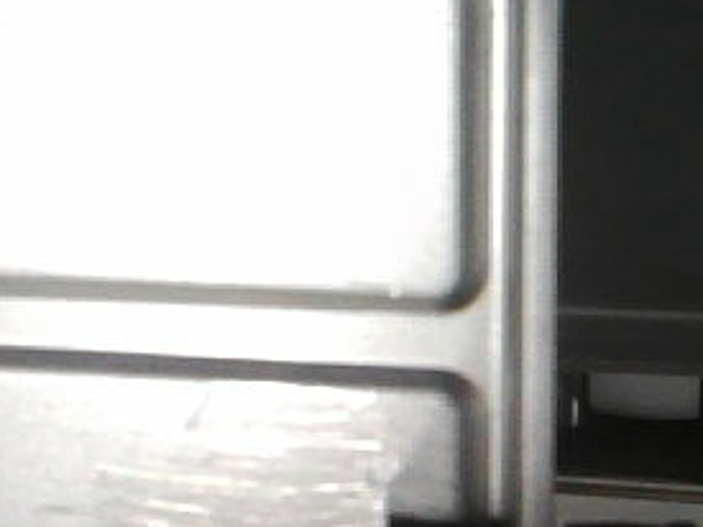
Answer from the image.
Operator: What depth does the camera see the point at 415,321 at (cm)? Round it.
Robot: 13 cm.
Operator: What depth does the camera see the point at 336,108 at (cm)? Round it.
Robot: 13 cm.
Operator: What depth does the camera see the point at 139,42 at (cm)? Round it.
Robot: 13 cm.
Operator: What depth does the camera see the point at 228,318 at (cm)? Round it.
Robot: 13 cm.
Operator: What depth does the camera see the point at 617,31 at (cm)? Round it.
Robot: 25 cm.
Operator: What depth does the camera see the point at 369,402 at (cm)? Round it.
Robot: 13 cm.
